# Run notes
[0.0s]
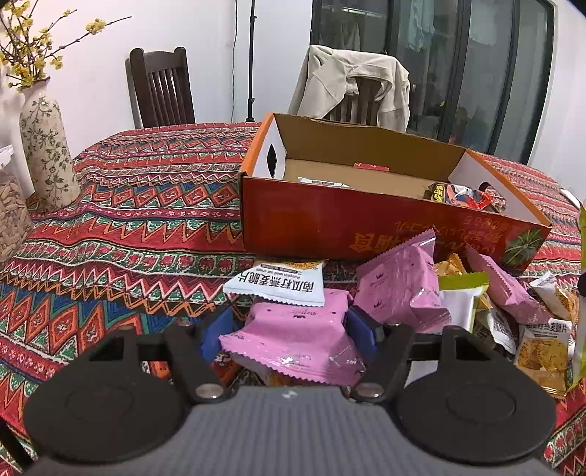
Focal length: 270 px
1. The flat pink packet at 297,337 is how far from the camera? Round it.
From the lens, the flat pink packet at 297,337 is about 13 centimeters away.
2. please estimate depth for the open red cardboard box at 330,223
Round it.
From where the picture was taken, the open red cardboard box at 330,223 is about 20 centimeters away.
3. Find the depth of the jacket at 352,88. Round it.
The camera sees the jacket at 352,88 at a depth of 109 centimeters.
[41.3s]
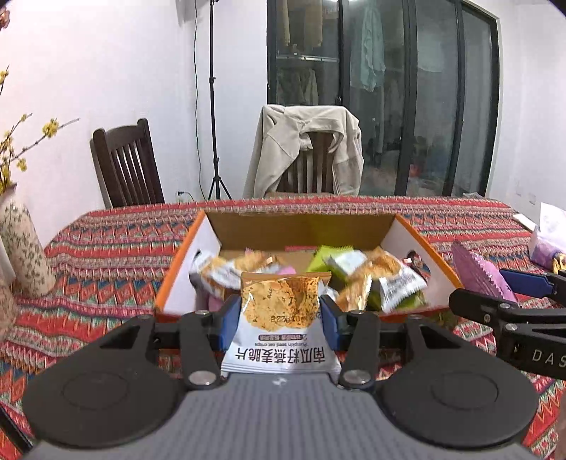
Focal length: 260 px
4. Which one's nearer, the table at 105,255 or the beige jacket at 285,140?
Between the beige jacket at 285,140 and the table at 105,255, the nearer to the camera turns out to be the table.
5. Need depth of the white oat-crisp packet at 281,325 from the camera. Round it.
The camera is separated from the white oat-crisp packet at 281,325 by 13 centimeters.
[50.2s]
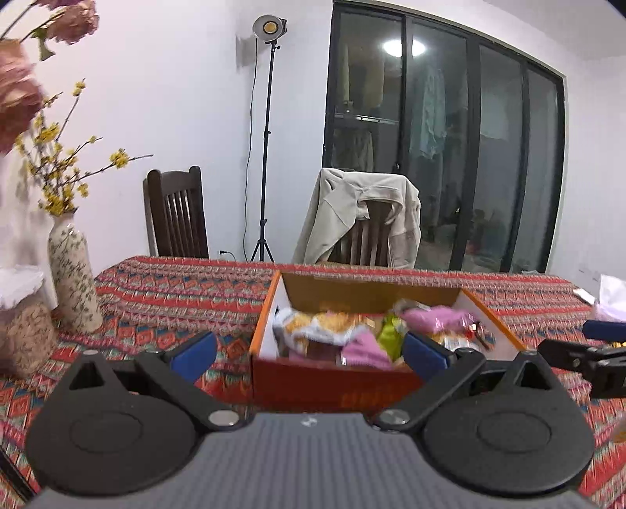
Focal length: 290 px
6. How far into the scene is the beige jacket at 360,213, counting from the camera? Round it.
The photo places the beige jacket at 360,213 at a depth of 134 centimeters.
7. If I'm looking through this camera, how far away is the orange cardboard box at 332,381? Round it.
Looking through the camera, the orange cardboard box at 332,381 is about 26 centimeters away.
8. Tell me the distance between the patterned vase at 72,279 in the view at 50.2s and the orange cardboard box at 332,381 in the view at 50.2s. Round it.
The segment joining the patterned vase at 72,279 in the view at 50.2s and the orange cardboard box at 332,381 in the view at 50.2s has a length of 38 centimeters.
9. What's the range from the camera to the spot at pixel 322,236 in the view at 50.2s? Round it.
The spot at pixel 322,236 in the view at 50.2s is at a depth of 132 centimeters.
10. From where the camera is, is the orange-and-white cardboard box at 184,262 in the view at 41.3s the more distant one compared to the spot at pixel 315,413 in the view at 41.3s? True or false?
true
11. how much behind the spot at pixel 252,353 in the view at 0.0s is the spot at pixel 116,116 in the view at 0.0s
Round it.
The difference in camera distance, the spot at pixel 116,116 in the view at 0.0s minus the spot at pixel 252,353 in the view at 0.0s, is 44 centimeters.
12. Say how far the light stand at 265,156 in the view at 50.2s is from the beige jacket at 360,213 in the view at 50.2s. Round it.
The actual distance between the light stand at 265,156 in the view at 50.2s and the beige jacket at 360,213 in the view at 50.2s is close to 78 centimeters.
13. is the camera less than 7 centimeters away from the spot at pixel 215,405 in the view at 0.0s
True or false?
true
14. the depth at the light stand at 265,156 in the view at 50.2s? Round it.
The light stand at 265,156 in the view at 50.2s is at a depth of 173 centimeters.
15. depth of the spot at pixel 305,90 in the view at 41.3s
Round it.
The spot at pixel 305,90 in the view at 41.3s has a depth from the camera of 190 centimeters.
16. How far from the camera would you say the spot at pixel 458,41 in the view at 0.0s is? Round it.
In camera coordinates, the spot at pixel 458,41 in the view at 0.0s has a depth of 135 centimeters.
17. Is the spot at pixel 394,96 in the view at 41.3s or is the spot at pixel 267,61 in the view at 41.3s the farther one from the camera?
Between the spot at pixel 394,96 in the view at 41.3s and the spot at pixel 267,61 in the view at 41.3s, the one lying at greater depth is the spot at pixel 394,96 in the view at 41.3s.
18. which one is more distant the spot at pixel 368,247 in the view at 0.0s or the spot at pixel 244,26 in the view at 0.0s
Between the spot at pixel 244,26 in the view at 0.0s and the spot at pixel 368,247 in the view at 0.0s, the one that lies farther from the camera is the spot at pixel 244,26 in the view at 0.0s.
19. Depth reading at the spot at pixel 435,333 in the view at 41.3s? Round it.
Along the camera's viewing axis, the spot at pixel 435,333 in the view at 41.3s is 8 centimeters out.
